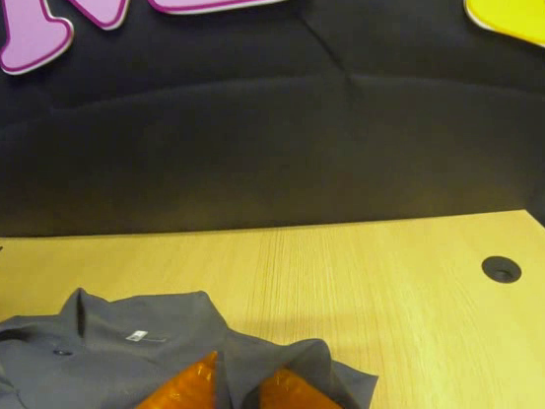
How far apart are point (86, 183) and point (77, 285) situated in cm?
17.0

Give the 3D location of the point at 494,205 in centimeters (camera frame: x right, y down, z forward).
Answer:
(34.3, -0.4, 39.9)

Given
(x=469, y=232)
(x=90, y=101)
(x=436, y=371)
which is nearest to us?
(x=436, y=371)

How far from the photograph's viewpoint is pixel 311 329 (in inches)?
11.27

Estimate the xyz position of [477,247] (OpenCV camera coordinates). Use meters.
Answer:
(0.278, 0.060, 0.357)

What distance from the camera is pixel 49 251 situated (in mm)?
471

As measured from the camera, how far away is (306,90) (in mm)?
302

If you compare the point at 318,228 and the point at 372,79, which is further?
the point at 318,228

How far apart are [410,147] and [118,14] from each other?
0.354 meters

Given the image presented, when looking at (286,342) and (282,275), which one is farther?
(282,275)

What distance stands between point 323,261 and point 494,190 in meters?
0.281

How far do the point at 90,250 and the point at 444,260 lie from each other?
53.4cm

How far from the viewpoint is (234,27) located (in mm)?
254

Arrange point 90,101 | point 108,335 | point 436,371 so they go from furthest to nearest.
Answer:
1. point 90,101
2. point 108,335
3. point 436,371

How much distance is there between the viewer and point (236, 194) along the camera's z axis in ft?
1.344

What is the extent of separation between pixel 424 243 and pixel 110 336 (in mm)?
396

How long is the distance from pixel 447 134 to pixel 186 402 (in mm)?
378

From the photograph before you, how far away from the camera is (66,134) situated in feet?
1.095

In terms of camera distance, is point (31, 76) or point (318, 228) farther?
point (318, 228)

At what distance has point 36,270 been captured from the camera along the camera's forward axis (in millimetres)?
417

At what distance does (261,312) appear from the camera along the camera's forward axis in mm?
315

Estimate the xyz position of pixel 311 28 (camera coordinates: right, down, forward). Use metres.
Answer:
(0.043, -0.188, 0.254)

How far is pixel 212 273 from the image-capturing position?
0.387 m
